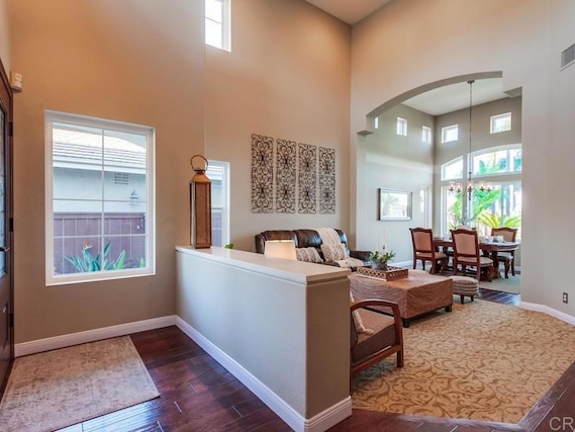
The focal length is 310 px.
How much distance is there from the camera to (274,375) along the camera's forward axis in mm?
2026

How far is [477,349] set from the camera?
3.01 m

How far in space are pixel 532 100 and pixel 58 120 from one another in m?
5.83

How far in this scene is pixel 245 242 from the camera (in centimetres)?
520

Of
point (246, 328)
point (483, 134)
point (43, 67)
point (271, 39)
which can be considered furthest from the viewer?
point (483, 134)

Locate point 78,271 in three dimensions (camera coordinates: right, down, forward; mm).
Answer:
(-2189, 582, 3229)

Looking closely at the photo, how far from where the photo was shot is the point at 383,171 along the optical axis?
7.84 meters

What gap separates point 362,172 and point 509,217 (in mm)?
4389

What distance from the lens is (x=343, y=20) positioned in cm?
662

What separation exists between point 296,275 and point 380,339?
1160 millimetres

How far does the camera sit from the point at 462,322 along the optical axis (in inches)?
149

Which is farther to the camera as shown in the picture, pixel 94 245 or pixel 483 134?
pixel 483 134

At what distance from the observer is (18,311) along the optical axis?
9.30 feet

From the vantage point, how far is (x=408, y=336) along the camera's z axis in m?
3.35

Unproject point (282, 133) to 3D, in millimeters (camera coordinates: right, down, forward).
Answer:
(-90, -1527, 5661)

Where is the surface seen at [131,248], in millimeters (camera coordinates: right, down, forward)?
(-1788, 372, 3543)

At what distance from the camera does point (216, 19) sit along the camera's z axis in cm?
504

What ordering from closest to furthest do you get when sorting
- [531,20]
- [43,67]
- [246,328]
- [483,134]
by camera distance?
[246,328]
[43,67]
[531,20]
[483,134]

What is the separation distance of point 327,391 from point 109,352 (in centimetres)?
221

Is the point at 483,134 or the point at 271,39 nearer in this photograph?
the point at 271,39

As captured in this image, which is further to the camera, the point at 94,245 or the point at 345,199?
the point at 345,199

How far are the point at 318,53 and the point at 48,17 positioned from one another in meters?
4.57

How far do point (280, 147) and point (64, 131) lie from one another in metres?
3.29
